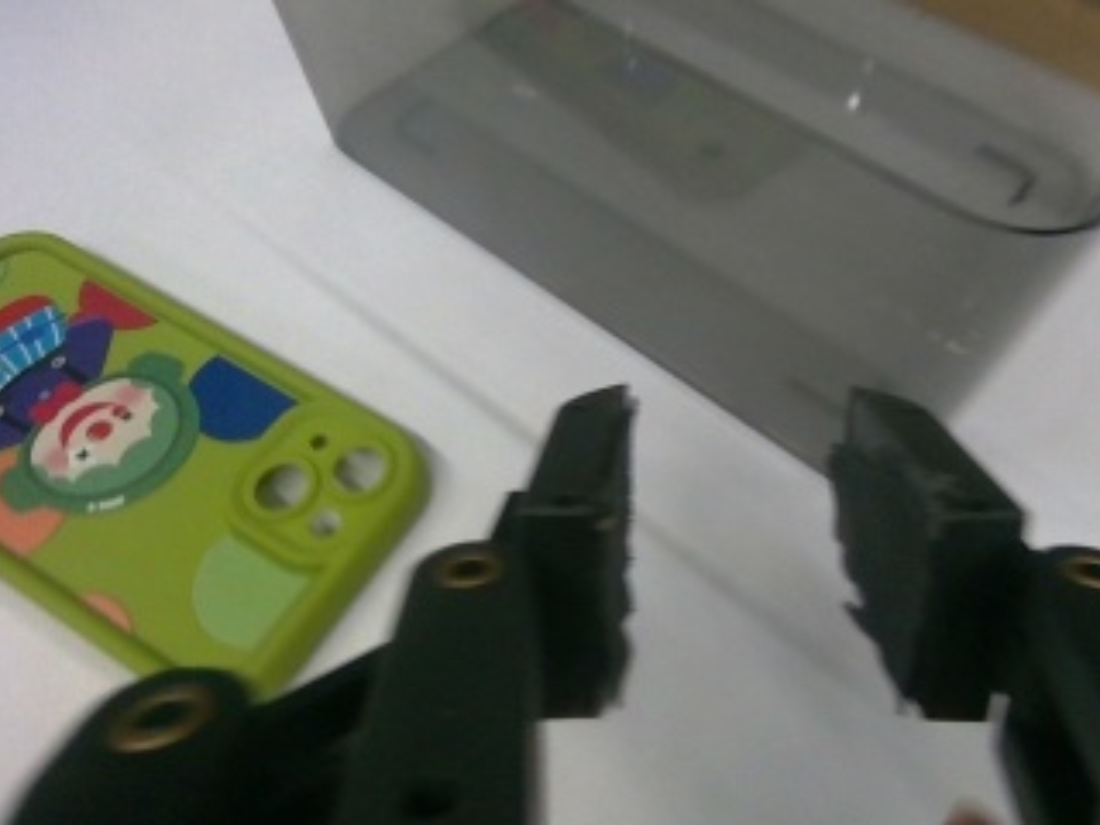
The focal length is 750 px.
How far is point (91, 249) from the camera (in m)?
0.228
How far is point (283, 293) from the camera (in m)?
0.223
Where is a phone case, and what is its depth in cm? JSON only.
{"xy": [173, 489], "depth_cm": 17.9}
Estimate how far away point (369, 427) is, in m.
0.187
